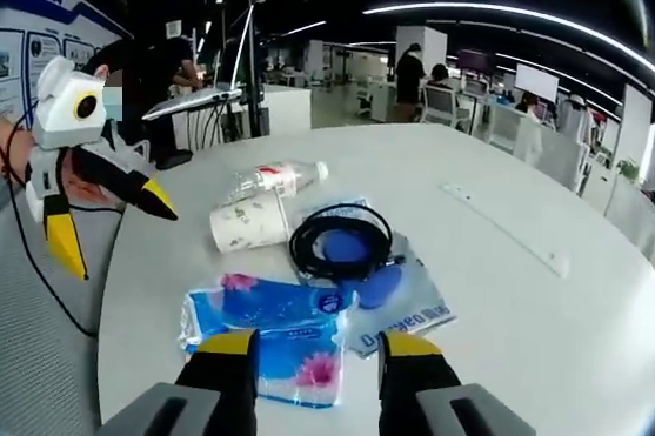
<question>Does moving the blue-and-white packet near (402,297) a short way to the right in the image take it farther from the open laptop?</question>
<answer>yes</answer>
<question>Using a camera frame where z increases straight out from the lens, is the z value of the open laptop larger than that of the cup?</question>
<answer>yes</answer>
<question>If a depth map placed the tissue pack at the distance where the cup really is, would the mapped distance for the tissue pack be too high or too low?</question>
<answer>too high</answer>
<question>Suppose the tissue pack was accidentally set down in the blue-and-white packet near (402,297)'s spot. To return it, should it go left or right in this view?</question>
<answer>left</answer>
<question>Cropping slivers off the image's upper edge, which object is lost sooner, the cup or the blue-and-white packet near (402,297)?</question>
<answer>the cup</answer>
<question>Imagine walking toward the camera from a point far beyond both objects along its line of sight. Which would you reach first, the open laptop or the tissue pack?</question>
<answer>the open laptop</answer>
